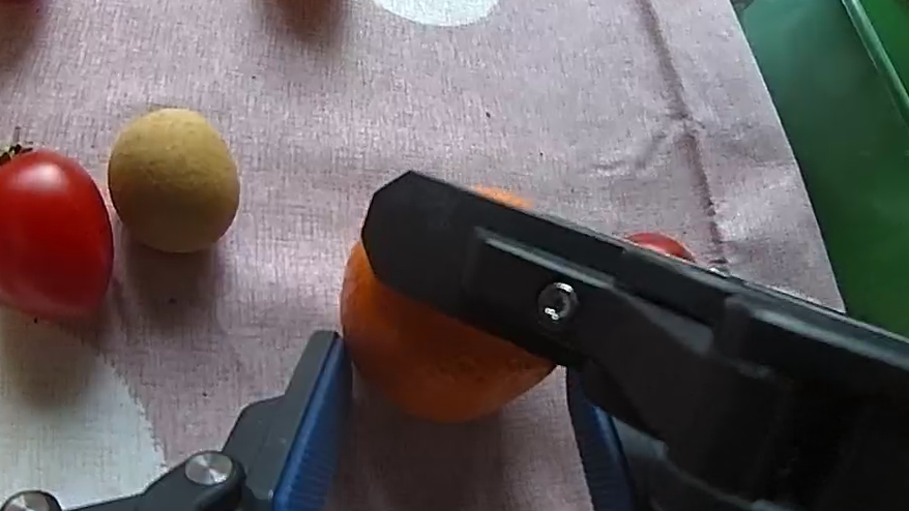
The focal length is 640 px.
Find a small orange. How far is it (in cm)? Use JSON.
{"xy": [441, 369], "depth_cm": 10.2}
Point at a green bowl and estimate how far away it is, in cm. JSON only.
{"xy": [895, 154], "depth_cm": 17.6}
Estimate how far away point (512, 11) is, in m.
0.210
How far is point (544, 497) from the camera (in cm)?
13.8
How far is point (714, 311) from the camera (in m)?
0.062
